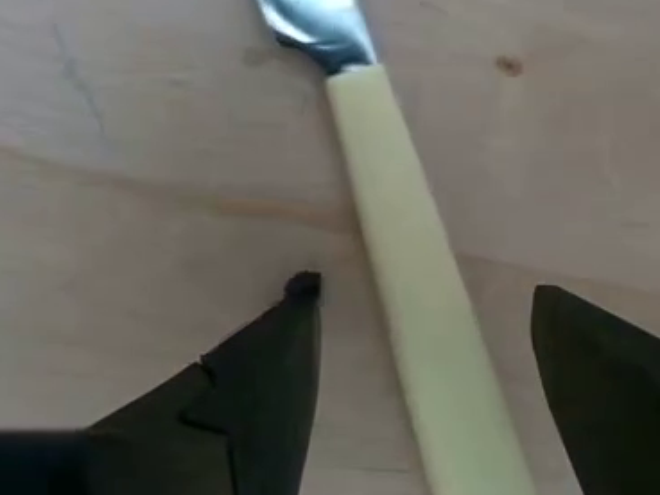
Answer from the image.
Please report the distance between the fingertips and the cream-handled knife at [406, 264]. 9 millimetres
